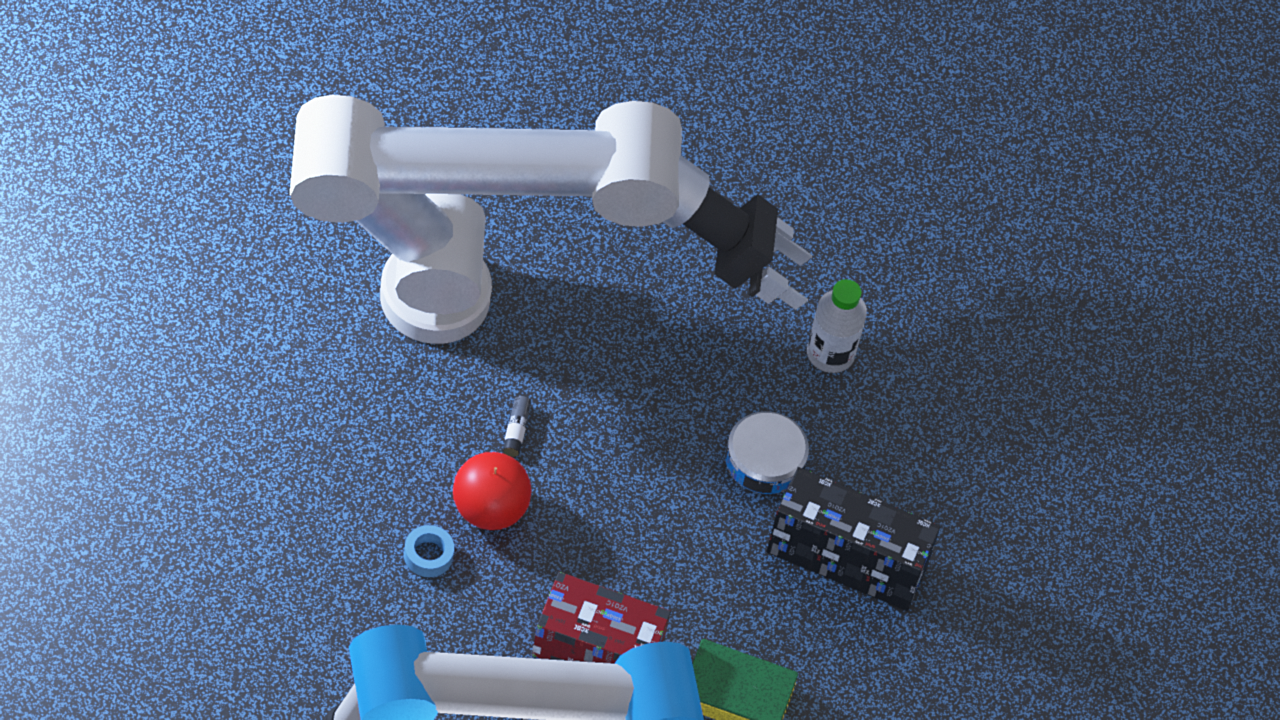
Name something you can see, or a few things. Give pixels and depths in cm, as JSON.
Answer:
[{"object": "can", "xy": [766, 452], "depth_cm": 479.4}, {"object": "bottle", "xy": [837, 327], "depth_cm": 482.0}]

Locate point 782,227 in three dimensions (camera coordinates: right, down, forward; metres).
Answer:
(0.150, -0.140, 4.834)

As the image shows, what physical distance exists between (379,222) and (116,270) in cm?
33.5

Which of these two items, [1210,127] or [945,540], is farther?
[1210,127]

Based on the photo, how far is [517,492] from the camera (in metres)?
4.704

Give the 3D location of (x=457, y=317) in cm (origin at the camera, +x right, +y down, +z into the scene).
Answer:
(-19.3, -4.5, 484.1)

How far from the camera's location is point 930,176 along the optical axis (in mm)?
5038

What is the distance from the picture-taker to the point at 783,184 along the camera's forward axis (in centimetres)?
501.3

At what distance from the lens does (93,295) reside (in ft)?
15.910

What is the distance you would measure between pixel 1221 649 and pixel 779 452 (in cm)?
50.3

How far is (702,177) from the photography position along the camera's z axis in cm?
474.6

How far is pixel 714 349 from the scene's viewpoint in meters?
4.894

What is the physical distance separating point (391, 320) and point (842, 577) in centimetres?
55.5

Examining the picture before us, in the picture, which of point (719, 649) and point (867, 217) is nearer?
point (719, 649)

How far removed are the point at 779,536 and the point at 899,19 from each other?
71.3 cm

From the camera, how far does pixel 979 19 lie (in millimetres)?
5155

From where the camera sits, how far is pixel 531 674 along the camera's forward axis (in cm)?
414.2
